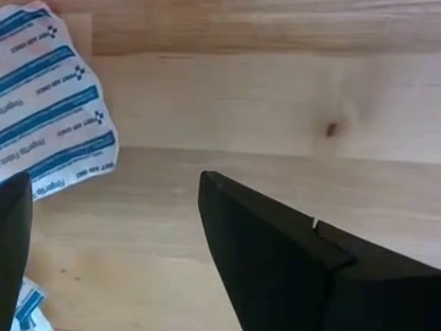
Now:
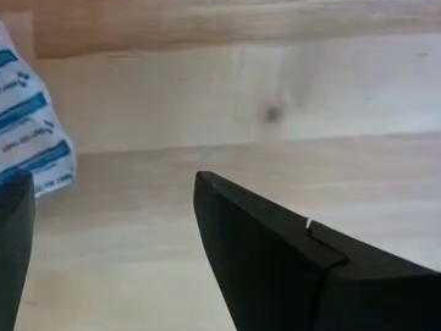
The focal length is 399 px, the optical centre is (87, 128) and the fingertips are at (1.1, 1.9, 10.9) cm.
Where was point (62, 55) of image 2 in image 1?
[116, 53]
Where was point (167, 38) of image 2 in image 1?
[219, 43]
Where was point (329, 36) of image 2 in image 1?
[404, 49]
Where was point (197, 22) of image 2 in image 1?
[249, 29]
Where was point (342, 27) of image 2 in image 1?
[421, 41]
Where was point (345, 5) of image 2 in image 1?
[424, 16]
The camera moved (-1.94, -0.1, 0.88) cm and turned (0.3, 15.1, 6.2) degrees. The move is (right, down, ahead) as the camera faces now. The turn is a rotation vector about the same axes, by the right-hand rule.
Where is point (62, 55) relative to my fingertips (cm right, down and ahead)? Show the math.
Match in image 1: (116, 53)
Lens distortion: small
Without the rotation = (116, 53) rotated by (-0.3, -15.1, -6.2) degrees = (2, 57)
Shift in x = 2 − 62 = -60 px
Pixels from centre = 2 − 87 = -85 px
Depth = (focal length × move right − pixels from centre × move ahead) / shift = (399 × (-1.94) − (-85) × 0.88) / (-60) = (-774.06 − (-74.8)) / (-60) = -699.26 / (-60) = 11.7 cm
Right of the camera = (x − centre x) × depth / focal length = (62 − 87) × 11.7 / 399 = -0.7 cm
Down from the camera = (y − centre y) × depth / focal length = (55 − 128) × 11.7 / 399 = -2.1 cm
From the fingertips = (right, down, depth) − fingertips = (-0.7, -2.1, 11.7) − (1.1, 1.9, 10.9) = (-1.8, -4.0, 0.8) cm
Between the fingers? no
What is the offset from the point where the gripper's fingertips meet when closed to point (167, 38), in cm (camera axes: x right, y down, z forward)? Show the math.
Match in image 1: (219, 43)
Lens distortion: small
Without the rotation = (219, 43) rotated by (-0.3, -15.1, -6.2) degrees = (100, 42)
Shift in x = 100 − 167 = -67 px
Pixels from centre = 100 − 87 = 13 px
Depth = (focal length × move right − pixels from centre × move ahead) / shift = (399 × (-1.94) − 13 × 0.88) / (-67) = (-774.06 − 11.44) / (-67) = -785.5 / (-67) = 11.7 cm
Right of the camera = (x − centre x) × depth / focal length = (167 − 87) × 11.7 / 399 = 2.3 cm
Down from the camera = (y − centre y) × depth / focal length = (38 − 128) × 11.7 / 399 = -2.6 cm
From the fingertips = (right, down, depth) − fingertips = (2.3, -2.6, 11.7) − (1.1, 1.9, 10.9) = (1.2, -4.5, 0.8) cm
Between the fingers? no
